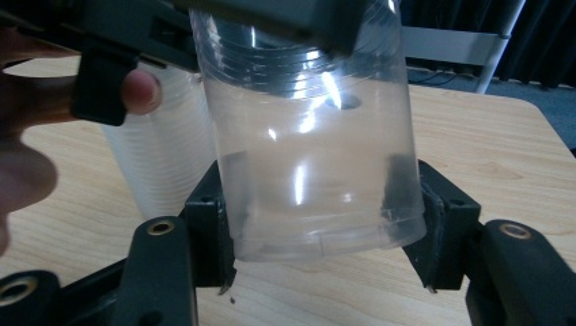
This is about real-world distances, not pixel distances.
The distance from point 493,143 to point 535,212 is 0.103 meters.
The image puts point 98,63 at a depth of 0.115 meters.
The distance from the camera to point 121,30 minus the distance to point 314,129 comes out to 0.033 meters.
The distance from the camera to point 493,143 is 0.325 meters.
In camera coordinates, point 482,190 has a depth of 0.267 meters.
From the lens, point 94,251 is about 0.215 meters away.
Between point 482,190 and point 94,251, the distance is 0.326 meters.
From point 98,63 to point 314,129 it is 0.096 meters.
